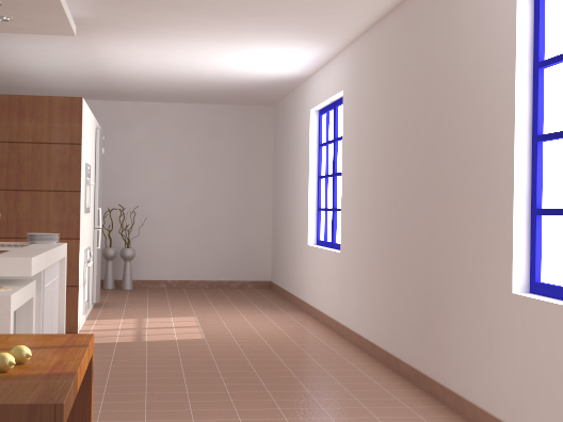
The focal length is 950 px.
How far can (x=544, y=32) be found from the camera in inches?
170

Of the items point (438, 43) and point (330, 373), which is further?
point (330, 373)

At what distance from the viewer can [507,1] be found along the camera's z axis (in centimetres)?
449

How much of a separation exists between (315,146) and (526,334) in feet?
19.7

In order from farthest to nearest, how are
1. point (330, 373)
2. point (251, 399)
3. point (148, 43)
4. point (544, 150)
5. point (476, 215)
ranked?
point (148, 43) > point (330, 373) > point (251, 399) > point (476, 215) > point (544, 150)

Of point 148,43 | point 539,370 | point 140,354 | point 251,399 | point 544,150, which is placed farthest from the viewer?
point 148,43

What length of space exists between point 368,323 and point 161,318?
2735mm

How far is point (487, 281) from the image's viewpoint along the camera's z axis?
15.4 ft

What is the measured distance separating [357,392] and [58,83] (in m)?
6.71

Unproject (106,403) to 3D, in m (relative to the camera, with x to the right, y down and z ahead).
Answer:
(-0.96, 1.05, 5.19)

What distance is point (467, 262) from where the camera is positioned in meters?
4.99

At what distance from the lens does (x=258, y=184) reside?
42.5 feet

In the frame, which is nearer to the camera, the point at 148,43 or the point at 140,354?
the point at 140,354

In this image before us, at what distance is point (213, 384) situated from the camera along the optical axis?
229 inches

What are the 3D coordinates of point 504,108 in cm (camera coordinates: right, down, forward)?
(107, -49, 450)

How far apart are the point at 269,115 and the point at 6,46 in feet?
16.5

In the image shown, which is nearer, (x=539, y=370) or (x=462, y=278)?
(x=539, y=370)

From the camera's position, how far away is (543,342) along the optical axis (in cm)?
402

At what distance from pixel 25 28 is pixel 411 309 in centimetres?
342

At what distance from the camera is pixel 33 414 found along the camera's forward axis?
1.62 m

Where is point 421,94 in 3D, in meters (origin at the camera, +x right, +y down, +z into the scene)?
(0.88, -0.73, 5.89)

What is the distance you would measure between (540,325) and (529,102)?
3.44ft

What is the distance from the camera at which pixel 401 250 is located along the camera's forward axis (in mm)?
6307
